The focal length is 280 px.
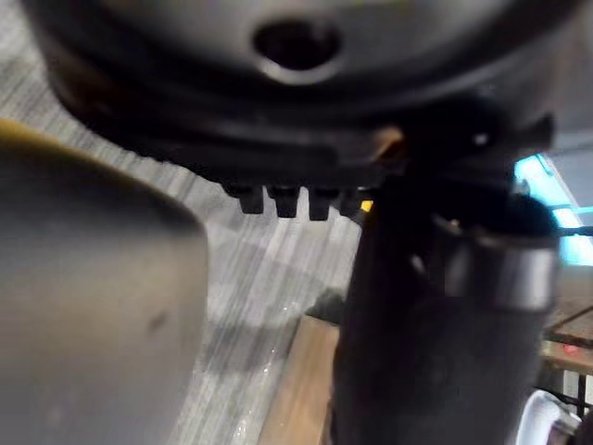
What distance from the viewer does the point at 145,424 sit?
73mm

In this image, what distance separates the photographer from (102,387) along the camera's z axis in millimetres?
61

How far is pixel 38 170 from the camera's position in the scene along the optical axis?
0.060 meters

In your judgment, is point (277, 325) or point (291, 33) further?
point (277, 325)

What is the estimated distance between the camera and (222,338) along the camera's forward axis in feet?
2.196

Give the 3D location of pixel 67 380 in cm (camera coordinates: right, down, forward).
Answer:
(-4.8, 2.8, 5.4)

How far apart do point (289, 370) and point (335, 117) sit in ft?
2.569

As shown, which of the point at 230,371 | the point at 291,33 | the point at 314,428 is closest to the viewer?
the point at 291,33

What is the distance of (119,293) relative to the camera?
0.071 m

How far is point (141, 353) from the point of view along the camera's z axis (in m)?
0.075

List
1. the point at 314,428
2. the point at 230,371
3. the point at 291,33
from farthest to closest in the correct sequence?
1. the point at 230,371
2. the point at 314,428
3. the point at 291,33

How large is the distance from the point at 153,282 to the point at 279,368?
2.450 feet

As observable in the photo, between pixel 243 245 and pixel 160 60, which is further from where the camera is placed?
pixel 243 245

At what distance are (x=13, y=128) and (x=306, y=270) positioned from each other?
74.3 centimetres

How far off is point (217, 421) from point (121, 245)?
29.49 inches

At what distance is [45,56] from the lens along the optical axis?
41mm

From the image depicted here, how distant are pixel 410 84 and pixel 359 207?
0.226 feet

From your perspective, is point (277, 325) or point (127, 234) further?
point (277, 325)

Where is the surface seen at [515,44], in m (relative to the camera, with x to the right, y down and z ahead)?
(0.029, -0.027, 0.038)

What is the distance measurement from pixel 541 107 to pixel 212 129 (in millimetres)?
54

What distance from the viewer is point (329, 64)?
0.136 feet

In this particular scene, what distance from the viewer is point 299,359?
0.722 metres

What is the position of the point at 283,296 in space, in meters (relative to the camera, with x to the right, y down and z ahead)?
(-0.070, 0.157, 0.762)
